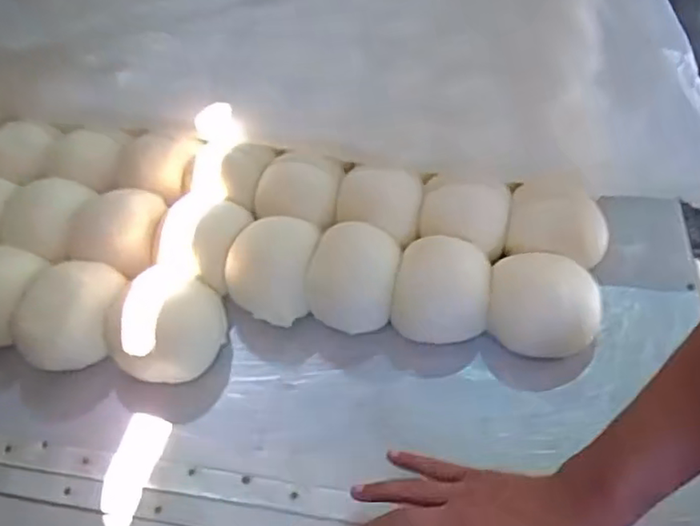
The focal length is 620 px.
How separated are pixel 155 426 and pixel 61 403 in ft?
0.315

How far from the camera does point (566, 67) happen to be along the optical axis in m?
0.776

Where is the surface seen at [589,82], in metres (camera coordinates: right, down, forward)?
(0.296, -0.224, 0.764)

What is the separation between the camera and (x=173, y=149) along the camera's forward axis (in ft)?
2.319

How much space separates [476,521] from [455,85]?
52.6 centimetres

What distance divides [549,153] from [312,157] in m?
0.261

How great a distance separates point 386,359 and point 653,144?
1.295 ft

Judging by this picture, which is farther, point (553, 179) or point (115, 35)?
point (115, 35)

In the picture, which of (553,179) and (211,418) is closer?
(211,418)

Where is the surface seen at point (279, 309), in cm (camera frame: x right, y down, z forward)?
(-6.9, 4.5, 60.1)

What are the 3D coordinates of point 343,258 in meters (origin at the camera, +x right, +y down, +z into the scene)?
(-0.006, -0.004, 0.613)

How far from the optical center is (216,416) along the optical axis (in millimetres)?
559

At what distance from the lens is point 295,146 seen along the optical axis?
687 millimetres

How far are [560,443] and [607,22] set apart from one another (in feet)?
2.007

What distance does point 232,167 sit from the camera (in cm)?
69.6

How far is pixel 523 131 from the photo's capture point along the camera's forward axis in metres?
0.705

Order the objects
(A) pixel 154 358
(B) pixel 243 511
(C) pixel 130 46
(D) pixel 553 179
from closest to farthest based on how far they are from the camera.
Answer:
1. (B) pixel 243 511
2. (A) pixel 154 358
3. (D) pixel 553 179
4. (C) pixel 130 46

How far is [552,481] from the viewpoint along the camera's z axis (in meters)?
0.431

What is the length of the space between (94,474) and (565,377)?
1.389 ft

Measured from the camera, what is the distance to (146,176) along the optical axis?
0.709 m

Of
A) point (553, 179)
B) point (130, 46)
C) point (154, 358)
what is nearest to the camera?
point (154, 358)

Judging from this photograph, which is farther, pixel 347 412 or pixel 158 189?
pixel 158 189

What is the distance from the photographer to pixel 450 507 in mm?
441
